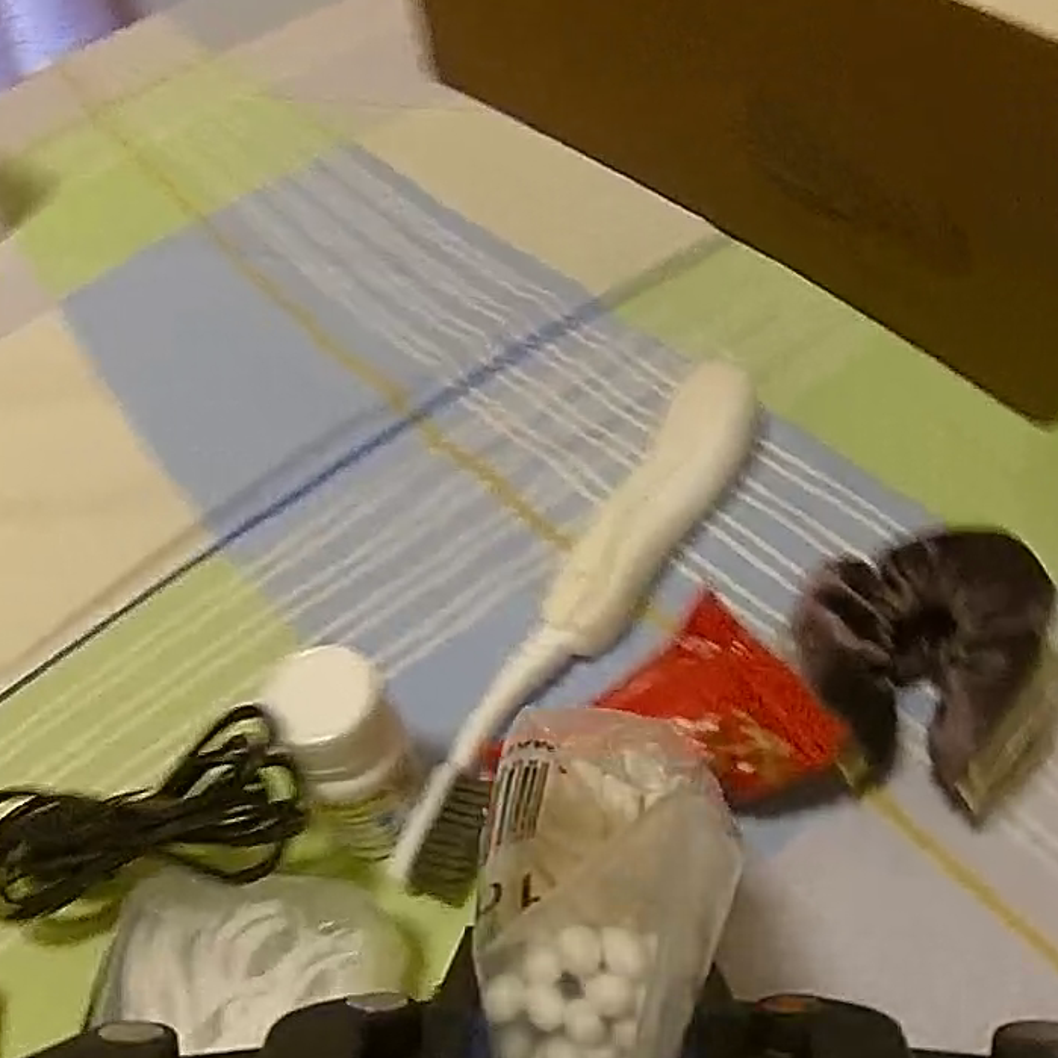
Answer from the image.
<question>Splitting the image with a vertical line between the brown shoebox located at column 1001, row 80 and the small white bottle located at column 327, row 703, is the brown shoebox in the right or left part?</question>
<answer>right</answer>
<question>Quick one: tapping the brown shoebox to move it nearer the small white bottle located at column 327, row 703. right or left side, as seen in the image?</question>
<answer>right</answer>
